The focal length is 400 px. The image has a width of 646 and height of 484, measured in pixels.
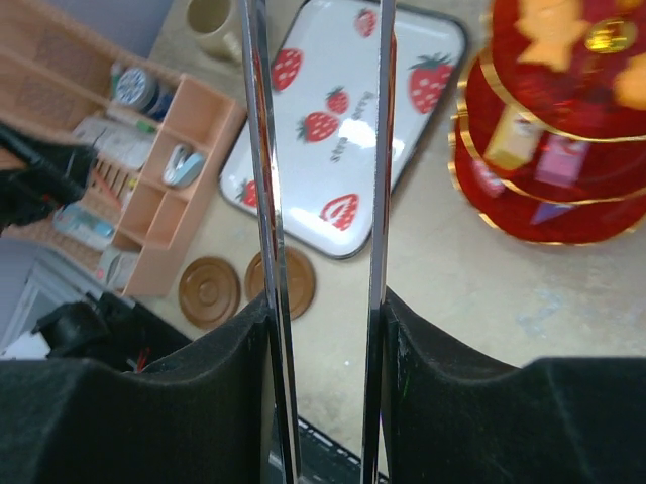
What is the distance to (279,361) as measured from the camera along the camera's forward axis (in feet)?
0.39

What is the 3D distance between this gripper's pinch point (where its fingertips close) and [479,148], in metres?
0.28

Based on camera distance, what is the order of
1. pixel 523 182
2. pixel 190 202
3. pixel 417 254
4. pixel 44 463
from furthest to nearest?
pixel 190 202, pixel 417 254, pixel 523 182, pixel 44 463

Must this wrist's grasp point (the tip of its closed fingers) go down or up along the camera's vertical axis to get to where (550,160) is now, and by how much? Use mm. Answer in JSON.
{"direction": "up", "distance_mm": 89}

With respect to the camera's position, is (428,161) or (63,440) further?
(428,161)

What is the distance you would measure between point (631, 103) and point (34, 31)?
0.77m

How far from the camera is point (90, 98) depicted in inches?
28.14

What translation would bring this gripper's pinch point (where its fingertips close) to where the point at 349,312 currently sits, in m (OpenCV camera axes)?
(0.028, 0.071, 0.382)

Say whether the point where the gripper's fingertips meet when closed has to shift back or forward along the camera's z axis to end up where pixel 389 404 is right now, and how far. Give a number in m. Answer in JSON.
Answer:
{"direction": "back", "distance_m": 0.053}

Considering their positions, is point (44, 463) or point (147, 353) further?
point (147, 353)

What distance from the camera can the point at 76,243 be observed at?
68.7 centimetres

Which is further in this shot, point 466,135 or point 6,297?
point 6,297

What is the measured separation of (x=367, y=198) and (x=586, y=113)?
311mm

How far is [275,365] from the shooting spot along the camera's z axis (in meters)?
0.11

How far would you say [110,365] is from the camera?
0.56m

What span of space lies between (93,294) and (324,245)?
0.45m

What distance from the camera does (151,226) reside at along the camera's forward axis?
0.59 m

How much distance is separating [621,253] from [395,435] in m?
0.46

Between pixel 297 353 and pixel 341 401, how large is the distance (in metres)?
0.09

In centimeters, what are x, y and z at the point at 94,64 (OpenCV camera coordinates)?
(-41.9, -32.7, 69.8)

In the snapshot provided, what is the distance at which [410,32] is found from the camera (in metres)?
0.54

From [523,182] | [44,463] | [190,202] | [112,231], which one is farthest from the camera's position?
[112,231]

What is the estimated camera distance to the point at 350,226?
54.1 centimetres

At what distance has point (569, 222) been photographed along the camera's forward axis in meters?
0.44

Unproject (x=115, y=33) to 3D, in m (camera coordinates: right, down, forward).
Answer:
(-0.386, -0.385, 0.705)

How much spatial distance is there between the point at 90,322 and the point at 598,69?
614 mm

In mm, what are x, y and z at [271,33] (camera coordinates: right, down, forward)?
(-94, -342, 630)
